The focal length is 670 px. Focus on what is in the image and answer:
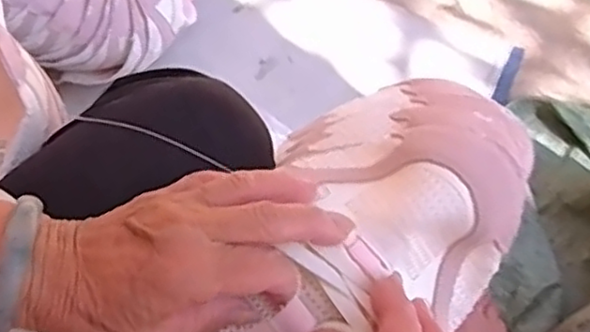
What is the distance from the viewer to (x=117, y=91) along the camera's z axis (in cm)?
42.2

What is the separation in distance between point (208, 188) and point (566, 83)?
739 mm

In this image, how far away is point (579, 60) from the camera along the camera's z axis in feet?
3.153

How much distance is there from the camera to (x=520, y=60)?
0.942m

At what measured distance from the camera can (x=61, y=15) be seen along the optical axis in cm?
71.1

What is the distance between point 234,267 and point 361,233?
0.078 meters

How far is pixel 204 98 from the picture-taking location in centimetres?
40.2

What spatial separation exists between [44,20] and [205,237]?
20.10 inches

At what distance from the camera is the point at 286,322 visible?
0.332m

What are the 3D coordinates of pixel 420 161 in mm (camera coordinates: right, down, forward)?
(60, -3, 352)

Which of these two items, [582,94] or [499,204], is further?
[582,94]

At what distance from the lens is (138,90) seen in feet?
1.337

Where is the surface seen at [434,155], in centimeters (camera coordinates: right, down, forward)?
(6.6, -0.6, 35.1)

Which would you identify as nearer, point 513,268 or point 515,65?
point 513,268

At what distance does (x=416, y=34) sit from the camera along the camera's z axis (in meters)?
0.934

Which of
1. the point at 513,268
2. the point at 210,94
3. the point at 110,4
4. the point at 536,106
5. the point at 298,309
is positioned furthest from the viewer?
the point at 536,106

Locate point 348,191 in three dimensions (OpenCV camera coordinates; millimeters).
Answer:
(25, 12, 361)

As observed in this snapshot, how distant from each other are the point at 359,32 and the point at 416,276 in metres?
0.620

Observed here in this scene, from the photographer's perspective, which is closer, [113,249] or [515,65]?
[113,249]

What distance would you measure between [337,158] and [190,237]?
4.89 inches

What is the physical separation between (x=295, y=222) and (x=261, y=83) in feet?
1.965

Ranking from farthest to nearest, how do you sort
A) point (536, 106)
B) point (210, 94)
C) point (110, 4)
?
1. point (536, 106)
2. point (110, 4)
3. point (210, 94)

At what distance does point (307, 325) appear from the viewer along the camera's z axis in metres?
0.332
